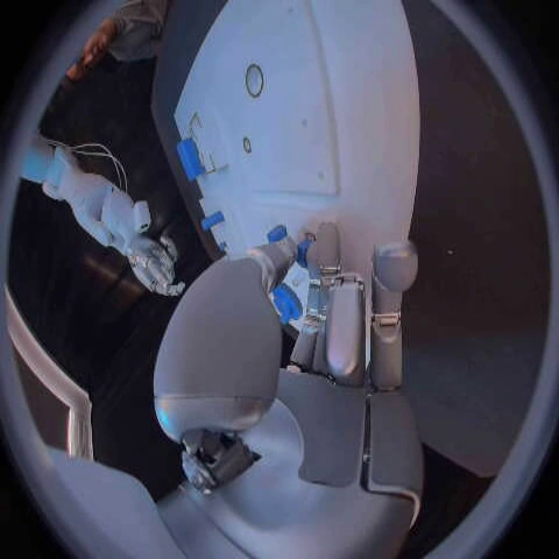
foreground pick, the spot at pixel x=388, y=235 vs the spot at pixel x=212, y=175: the spot at pixel x=388, y=235
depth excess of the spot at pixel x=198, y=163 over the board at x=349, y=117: 13.8 cm
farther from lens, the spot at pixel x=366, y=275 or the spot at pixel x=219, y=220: the spot at pixel x=219, y=220
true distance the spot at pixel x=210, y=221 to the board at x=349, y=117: 21.6 cm
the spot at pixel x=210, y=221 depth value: 22.4 cm
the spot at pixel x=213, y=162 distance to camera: 16.4 cm
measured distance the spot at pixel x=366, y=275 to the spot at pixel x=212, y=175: 23.7 cm
